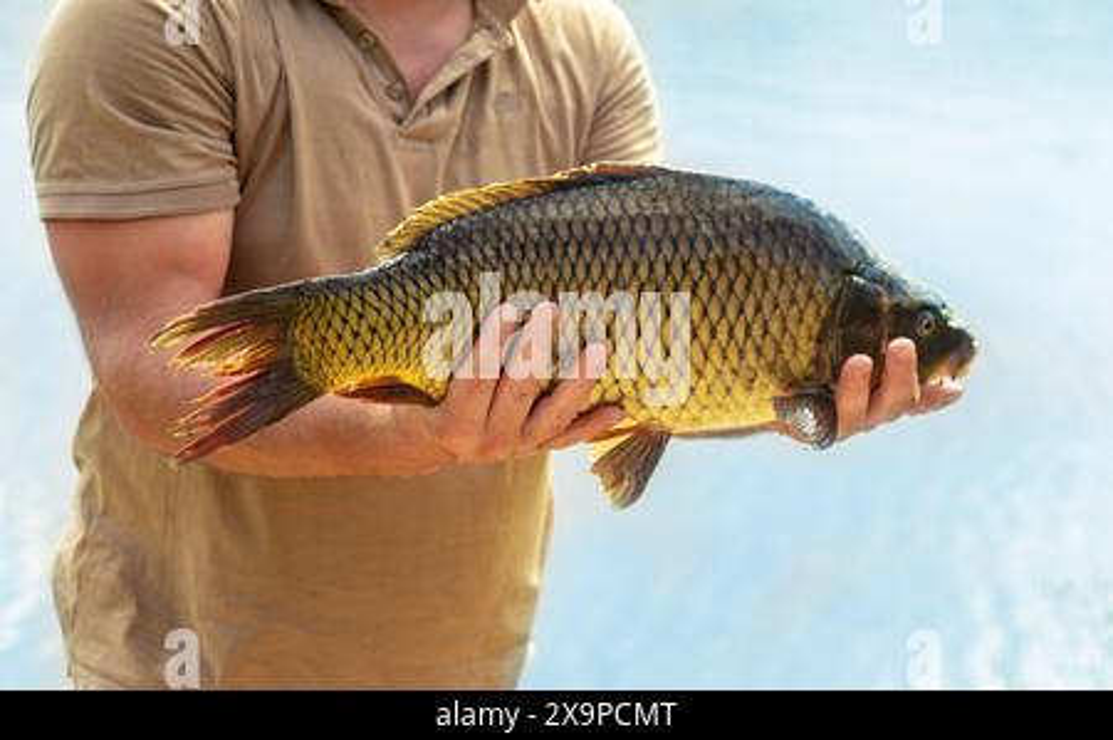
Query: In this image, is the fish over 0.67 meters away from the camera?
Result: Yes
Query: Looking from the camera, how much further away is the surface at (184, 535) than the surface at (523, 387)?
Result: 0.23 meters
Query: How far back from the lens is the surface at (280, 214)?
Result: 1.66 meters
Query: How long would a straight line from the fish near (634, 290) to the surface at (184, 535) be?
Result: 0.45 meters
